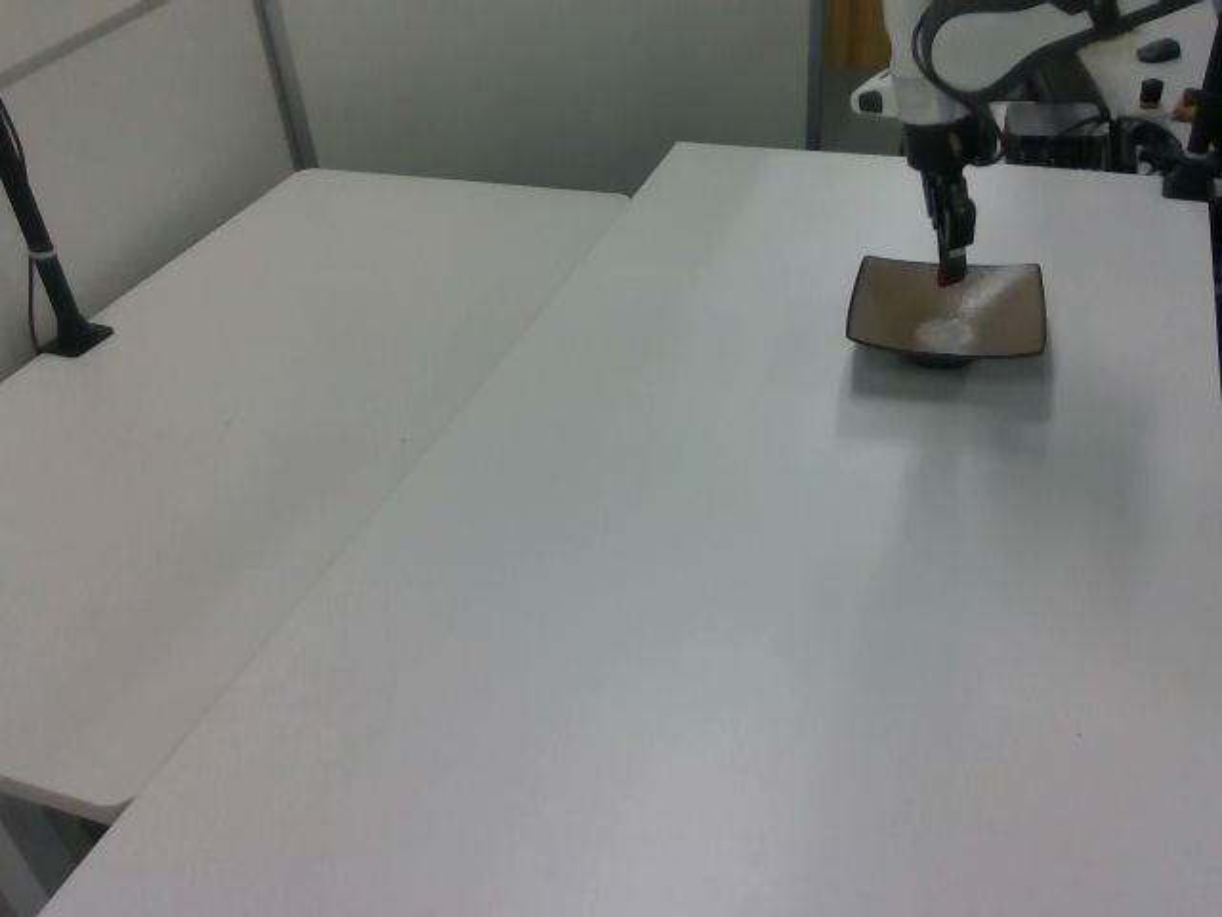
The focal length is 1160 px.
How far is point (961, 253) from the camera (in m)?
1.250
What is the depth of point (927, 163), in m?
1.188
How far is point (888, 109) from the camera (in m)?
1.184
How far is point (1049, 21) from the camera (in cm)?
95.6
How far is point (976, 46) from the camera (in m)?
0.988
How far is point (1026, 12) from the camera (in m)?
0.961
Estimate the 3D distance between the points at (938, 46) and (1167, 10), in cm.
18.0
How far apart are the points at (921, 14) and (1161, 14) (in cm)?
23.4
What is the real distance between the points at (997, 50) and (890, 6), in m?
0.162
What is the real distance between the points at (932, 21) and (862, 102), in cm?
19.1
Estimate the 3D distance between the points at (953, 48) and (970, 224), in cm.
23.9
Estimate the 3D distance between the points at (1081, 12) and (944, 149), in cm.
24.2
